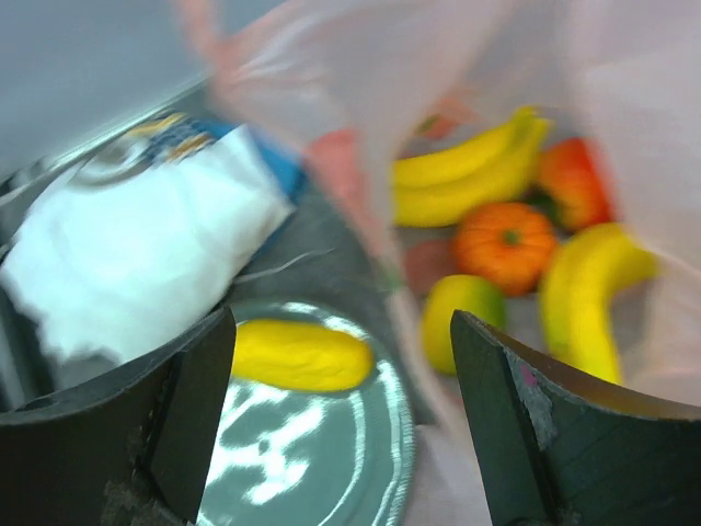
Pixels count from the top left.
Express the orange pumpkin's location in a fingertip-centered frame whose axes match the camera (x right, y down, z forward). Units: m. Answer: [0.123, -0.038, 0.181]
